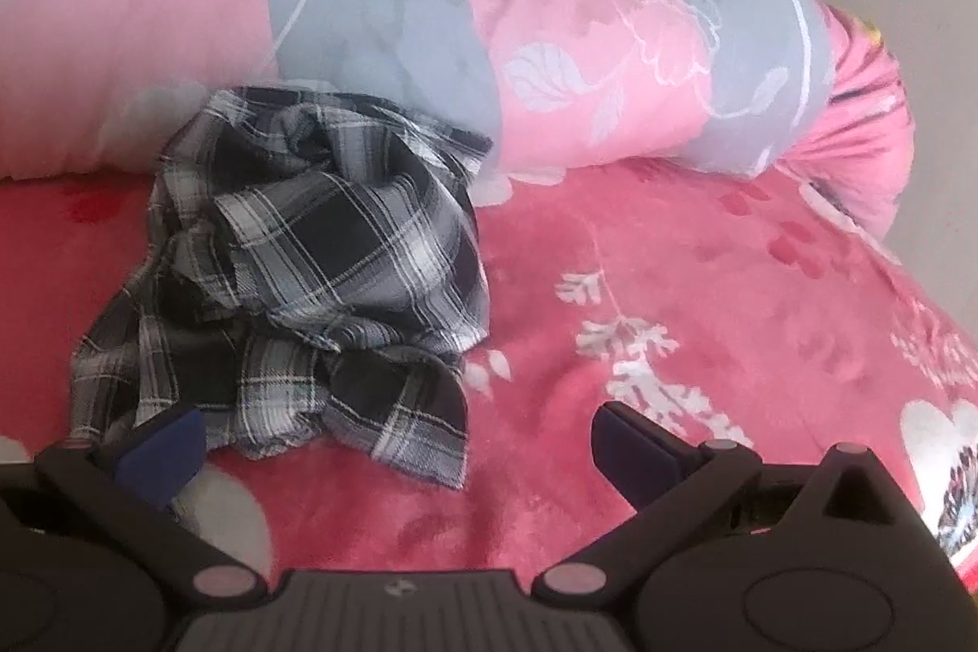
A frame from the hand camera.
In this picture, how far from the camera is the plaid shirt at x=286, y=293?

24.1 cm.

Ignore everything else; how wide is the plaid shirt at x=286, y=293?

About 18.0 cm across.

